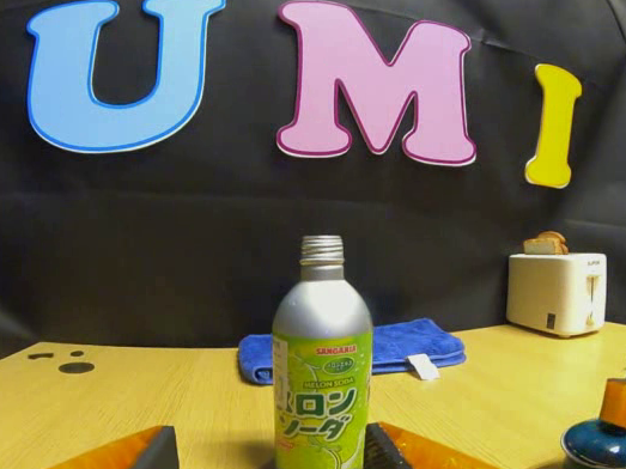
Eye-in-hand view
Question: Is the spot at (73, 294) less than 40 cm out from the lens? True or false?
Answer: False

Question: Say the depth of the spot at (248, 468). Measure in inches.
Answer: 10.2 in

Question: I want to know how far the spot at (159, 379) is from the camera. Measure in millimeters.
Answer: 466 mm

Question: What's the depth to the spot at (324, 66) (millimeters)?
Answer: 561 mm

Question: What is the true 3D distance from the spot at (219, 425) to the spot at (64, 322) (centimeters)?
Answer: 39.4 cm

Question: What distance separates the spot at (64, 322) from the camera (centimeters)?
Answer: 54.3 cm

